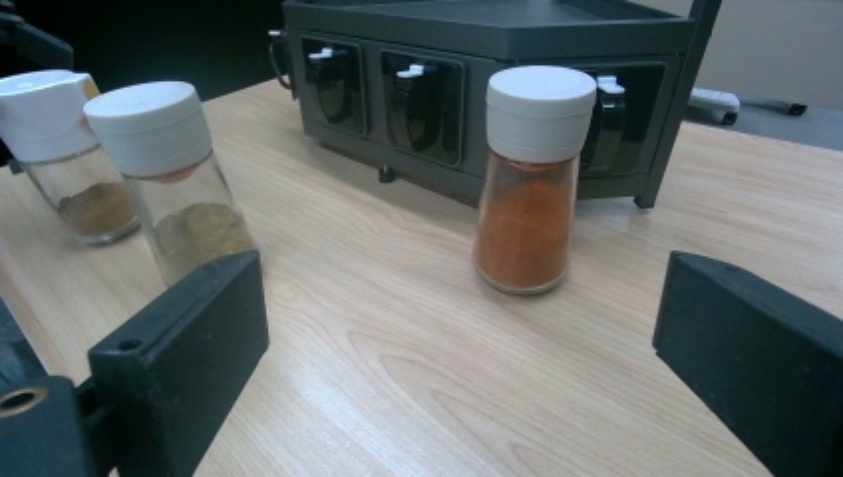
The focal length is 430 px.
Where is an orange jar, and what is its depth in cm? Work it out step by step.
Location: (527, 179)
Edges: (525, 292), (543, 66)
Size in pixels = sqrt((543 - 525)**2 + (292 - 66)**2) = 227 px
Actual size ~ 14.2 cm
Depth = focal length * actual size / size in pixels = 430 * 14.2 / 227 = 26.9 cm
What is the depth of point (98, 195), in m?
0.350
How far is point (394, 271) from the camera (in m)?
0.327
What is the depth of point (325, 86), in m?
0.411
